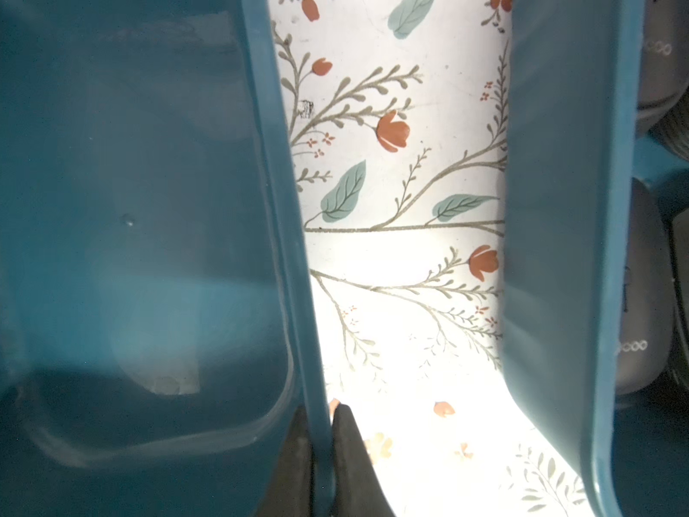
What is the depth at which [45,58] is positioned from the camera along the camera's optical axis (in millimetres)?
113

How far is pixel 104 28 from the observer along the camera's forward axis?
0.114m

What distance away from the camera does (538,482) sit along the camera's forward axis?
15.9 centimetres

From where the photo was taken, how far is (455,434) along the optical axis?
15.3cm

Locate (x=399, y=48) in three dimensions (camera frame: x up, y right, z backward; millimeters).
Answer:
(88, 24, -130)

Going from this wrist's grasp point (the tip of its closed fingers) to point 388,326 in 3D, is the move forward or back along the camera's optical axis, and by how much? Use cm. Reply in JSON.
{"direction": "forward", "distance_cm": 4.8}

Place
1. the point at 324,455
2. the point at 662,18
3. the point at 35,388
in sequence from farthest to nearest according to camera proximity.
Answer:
the point at 35,388 → the point at 662,18 → the point at 324,455

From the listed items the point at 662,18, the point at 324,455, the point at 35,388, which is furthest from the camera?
the point at 35,388

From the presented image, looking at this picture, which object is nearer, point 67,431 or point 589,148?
point 589,148

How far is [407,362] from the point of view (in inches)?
5.76

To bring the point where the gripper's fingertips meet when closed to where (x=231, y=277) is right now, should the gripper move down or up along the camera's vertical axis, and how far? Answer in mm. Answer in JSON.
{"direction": "up", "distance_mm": 42}

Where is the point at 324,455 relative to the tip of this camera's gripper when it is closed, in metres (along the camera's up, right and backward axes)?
(0.003, 0.001, 0.022)

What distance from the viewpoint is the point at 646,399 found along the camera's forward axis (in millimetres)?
151

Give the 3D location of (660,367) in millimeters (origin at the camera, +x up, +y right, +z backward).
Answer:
(-41, 127, -125)

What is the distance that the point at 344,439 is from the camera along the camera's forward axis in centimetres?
7.8

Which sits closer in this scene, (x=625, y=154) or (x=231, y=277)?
(x=625, y=154)

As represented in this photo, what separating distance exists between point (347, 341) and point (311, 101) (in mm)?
107

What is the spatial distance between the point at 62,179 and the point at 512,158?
0.199 m

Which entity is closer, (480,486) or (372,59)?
(372,59)

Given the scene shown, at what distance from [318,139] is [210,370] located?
0.117m

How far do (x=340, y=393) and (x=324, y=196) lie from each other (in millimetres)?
92

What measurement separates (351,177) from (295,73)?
0.164 feet

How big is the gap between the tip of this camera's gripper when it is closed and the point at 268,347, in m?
0.057

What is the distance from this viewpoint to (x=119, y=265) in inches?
4.96

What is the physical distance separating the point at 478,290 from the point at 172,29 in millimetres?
175

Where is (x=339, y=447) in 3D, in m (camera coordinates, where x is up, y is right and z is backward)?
(-0.046, -0.002, -0.075)

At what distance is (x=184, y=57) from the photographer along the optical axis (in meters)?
0.119
